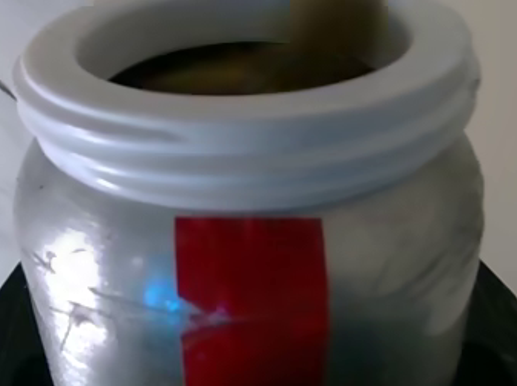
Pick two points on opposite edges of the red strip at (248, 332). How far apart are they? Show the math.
Physical size ≈ 1.5 cm
Opposite edges: (186, 332), (327, 332)
Size in pixels = 327 − 186 = 141 px
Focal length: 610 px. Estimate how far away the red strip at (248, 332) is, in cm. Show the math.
Depth = focal length × physical size ÷ size in pixels = 610 × 1.5 ÷ 141 = 6.5 cm
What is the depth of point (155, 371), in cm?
6.9
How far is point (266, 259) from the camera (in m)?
0.06
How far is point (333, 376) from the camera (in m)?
0.07
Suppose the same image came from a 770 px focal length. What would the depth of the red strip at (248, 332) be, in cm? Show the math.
Depth = focal length × physical size ÷ size in pixels = 770 × 1.5 ÷ 141 = 8.2 cm
